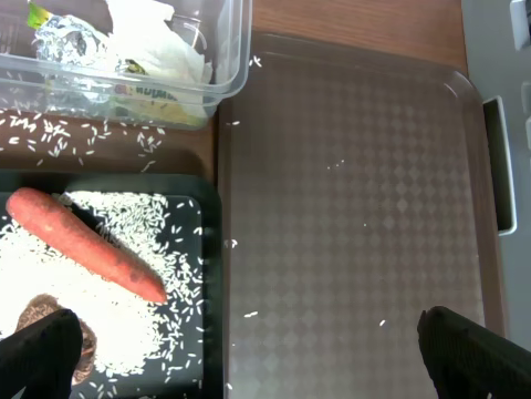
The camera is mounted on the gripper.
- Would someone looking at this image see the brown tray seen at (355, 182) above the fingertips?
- Yes.
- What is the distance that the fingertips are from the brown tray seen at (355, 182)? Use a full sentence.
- The brown tray seen at (355, 182) is located 28.5 centimeters from the end effector's fingertips.
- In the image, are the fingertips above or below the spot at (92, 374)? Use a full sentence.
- In the image, the fingertips are above the spot at (92, 374).
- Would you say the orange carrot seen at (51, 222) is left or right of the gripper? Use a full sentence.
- For alignment with the orange carrot seen at (51, 222), the direction of travel is left.
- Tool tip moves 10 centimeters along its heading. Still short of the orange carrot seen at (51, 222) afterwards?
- Yes
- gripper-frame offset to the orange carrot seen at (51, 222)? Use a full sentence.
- In the end effector's own frame, reaching the orange carrot seen at (51, 222) takes a move of 14.2 centimeters left, 5.4 centimeters down and 15.0 centimeters forward.
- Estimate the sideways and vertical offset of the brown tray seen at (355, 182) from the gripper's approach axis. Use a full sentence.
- To line the gripper up with the brown tray seen at (355, 182) in its own frame, it should move 10.3 centimeters right and 6.9 centimeters down.
